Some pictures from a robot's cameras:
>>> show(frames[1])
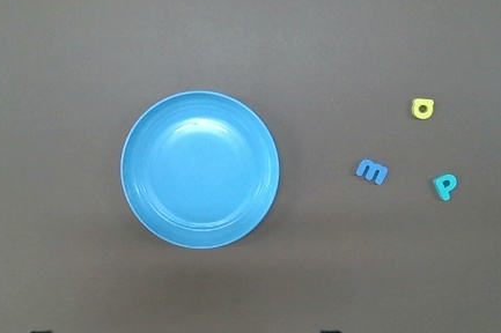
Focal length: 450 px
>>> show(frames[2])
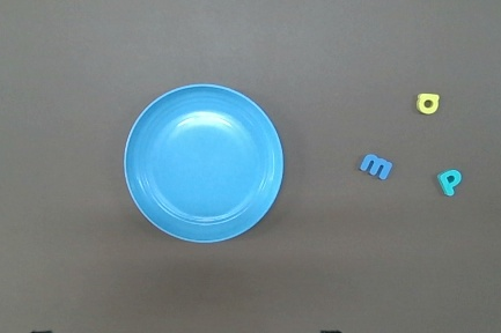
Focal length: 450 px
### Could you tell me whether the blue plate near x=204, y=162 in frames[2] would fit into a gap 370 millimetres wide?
Yes.

